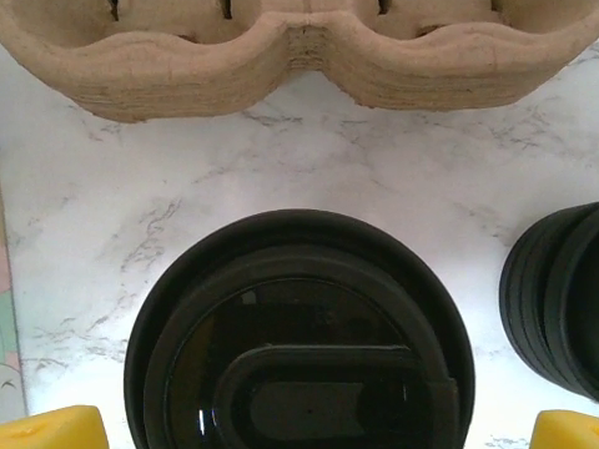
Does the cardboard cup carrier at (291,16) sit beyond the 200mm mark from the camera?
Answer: no
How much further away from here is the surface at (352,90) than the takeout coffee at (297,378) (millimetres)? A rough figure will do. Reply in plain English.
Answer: Something like 79mm.
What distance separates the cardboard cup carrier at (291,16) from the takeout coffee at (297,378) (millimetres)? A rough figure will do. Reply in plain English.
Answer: Estimated: 113mm.
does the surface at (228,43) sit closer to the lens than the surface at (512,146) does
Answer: yes
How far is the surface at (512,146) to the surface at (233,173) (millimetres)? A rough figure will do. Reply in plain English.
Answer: It comes to 136mm.
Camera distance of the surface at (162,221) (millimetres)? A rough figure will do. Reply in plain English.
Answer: 240mm, roughly.
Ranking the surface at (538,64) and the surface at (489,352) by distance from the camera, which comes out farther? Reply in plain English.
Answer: The surface at (489,352) is deeper.
